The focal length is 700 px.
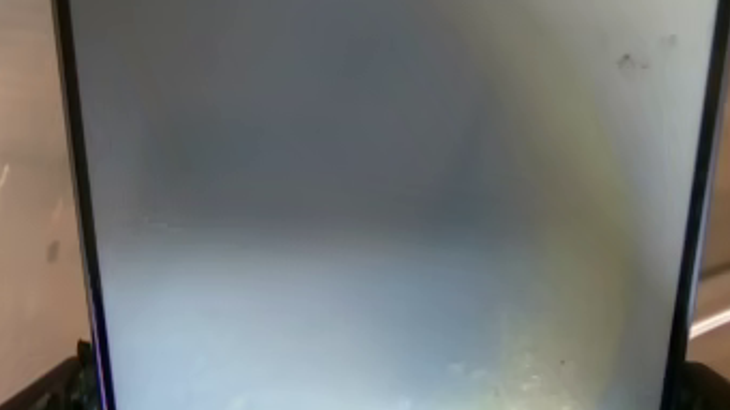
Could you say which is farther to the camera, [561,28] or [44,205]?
[44,205]

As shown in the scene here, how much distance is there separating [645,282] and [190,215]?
5.4 centimetres

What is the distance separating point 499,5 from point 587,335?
1.63 inches

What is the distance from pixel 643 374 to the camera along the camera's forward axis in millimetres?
87

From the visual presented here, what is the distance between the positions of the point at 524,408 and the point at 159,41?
0.061 m

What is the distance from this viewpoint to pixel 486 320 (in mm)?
84

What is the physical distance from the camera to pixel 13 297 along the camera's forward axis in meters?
0.217

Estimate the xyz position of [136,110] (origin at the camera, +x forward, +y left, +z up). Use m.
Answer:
(0.075, 0.024, 0.010)

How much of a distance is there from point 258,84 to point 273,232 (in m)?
0.017

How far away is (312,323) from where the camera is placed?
0.084 meters

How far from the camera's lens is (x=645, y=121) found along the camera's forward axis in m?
0.076

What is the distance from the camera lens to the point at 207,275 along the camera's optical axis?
0.269ft

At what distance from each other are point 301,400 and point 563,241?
0.037 metres

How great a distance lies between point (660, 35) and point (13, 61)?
112 millimetres

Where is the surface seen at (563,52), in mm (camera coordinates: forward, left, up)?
(72, -21, 16)

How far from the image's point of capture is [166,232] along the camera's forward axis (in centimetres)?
8.0

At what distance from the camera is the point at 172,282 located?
0.082 m

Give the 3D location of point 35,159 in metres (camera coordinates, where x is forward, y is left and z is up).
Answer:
(0.158, 0.073, 0.010)

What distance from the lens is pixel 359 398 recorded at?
88 mm

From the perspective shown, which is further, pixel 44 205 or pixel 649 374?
pixel 44 205

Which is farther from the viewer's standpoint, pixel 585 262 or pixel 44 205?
pixel 44 205
